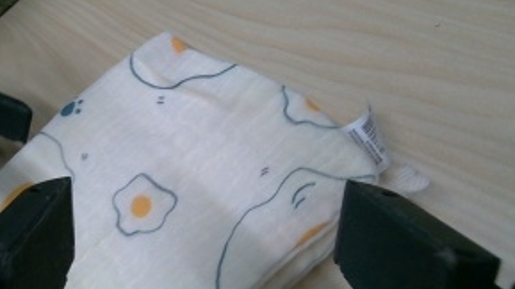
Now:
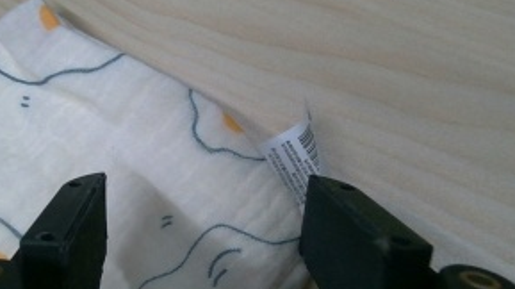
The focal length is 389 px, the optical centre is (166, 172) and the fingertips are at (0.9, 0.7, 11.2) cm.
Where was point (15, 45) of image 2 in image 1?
[154, 62]
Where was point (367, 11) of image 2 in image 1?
[418, 38]
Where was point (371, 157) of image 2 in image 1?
[419, 140]
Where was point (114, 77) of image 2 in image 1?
[230, 80]
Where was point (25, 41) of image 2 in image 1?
[162, 60]
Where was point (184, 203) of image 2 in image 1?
[276, 157]
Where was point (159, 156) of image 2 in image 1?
[260, 130]
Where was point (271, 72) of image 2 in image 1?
[341, 82]
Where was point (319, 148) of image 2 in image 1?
[378, 134]
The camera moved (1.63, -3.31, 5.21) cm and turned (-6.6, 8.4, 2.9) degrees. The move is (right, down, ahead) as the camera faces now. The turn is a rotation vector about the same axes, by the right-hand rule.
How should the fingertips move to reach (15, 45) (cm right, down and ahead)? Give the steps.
Same point in image 1: (154, 62)
Lens distortion: small
Corrected for the turn = (154, 62) rotated by (6.6, -8.4, -2.9) degrees = (87, 12)
Parallax in x = 87 − 15 = 72 px
Pixels from centre = 87 − 166 = -79 px
Depth = (focal length × move right − pixels from centre × move ahead) / parallax = (389 × 1.63 − (-79) × 5.21) / 72 = (634.07 − (-411.59)) / 72 = 1045.66 / 72 = 14.5 cm
Right of the camera = (x − centre x) × depth / focal length = (15 − 166) × 14.5 / 389 = -5.6 cm
Down from the camera = (y − centre y) × depth / focal length = (45 − 172) × 14.5 / 389 = -4.7 cm
From the fingertips = (right, down, depth) − fingertips = (-5.6, -4.7, 14.5) − (0.9, 0.7, 11.2) = (-6.5, -5.4, 3.3) cm
Would the fingertips close on that exact spot? no
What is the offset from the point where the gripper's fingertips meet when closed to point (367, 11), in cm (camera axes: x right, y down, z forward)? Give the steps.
Same point in image 1: (418, 38)
Lens distortion: small
Corrected for the turn = (418, 38) rotated by (6.6, -8.4, -2.9) degrees = (345, -12)
Parallax in y = -12 − 11 = -23 px
Pixels from centre = -12 − 172 = -184 px
Depth = (focal length × move down − pixels from centre × move ahead) / parallax = (389 × (-3.31) − (-184) × 5.21) / (-23) = (-1287.59 − (-958.64)) / (-23) = -328.95 / (-23) = 14.3 cm
Right of the camera = (x − centre x) × depth / focal length = (367 − 166) × 14.3 / 389 = 7.4 cm
Down from the camera = (y − centre y) × depth / focal length = (11 − 172) × 14.3 / 389 = -5.9 cm
From the fingertips = (right, down, depth) − fingertips = (7.4, -5.9, 14.3) − (0.9, 0.7, 11.2) = (6.5, -6.6, 3.1) cm
Would the fingertips close on that exact spot? no
